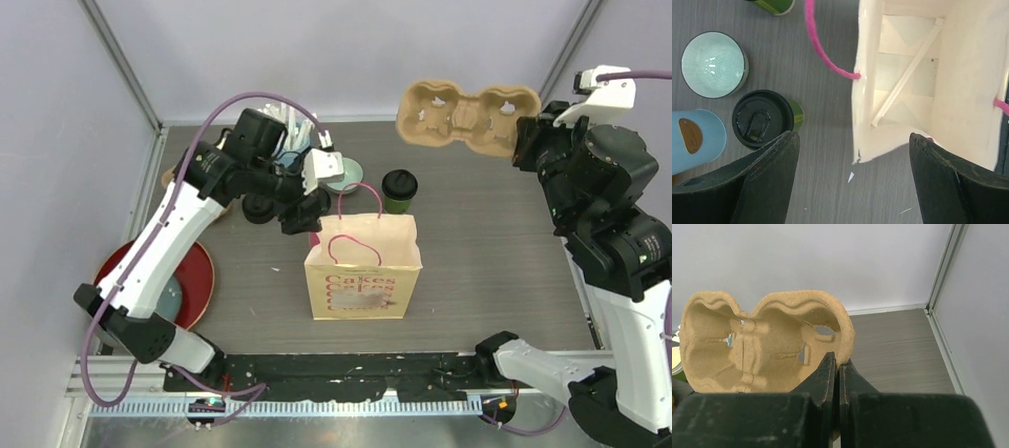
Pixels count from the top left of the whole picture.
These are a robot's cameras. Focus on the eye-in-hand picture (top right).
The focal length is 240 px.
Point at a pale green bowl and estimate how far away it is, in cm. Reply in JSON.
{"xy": [713, 63], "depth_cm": 42.6}
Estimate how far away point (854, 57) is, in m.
0.44
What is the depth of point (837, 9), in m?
0.44
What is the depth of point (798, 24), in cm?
44.2
